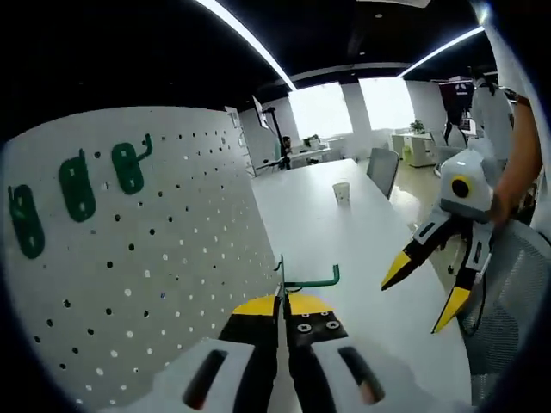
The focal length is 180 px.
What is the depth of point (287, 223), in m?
0.697
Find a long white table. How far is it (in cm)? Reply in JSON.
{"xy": [344, 258], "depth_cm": 41.9}
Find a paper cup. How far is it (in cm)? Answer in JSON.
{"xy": [342, 193], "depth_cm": 68.3}
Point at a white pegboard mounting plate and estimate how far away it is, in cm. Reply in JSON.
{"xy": [146, 258], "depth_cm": 12.0}
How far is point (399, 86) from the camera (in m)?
3.777
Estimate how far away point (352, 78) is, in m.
4.137
